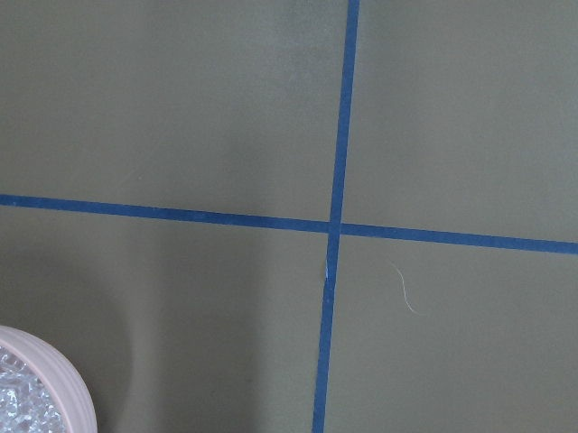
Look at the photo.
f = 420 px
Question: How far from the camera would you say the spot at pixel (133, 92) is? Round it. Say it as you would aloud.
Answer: Thirty-eight centimetres.

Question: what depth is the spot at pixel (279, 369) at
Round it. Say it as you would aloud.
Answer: Thirty-six centimetres.

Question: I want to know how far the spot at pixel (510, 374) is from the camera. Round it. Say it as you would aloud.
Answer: Thirty-six centimetres.

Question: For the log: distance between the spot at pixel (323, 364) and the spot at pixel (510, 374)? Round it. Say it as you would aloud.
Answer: Sixteen centimetres.

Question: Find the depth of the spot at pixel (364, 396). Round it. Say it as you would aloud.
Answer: Thirty-six centimetres.

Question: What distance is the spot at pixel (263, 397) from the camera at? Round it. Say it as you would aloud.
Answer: Thirty-six centimetres.

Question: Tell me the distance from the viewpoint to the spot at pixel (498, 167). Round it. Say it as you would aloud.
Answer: Thirty-seven centimetres.

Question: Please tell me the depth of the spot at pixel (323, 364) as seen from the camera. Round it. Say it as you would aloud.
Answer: Thirty-six centimetres.

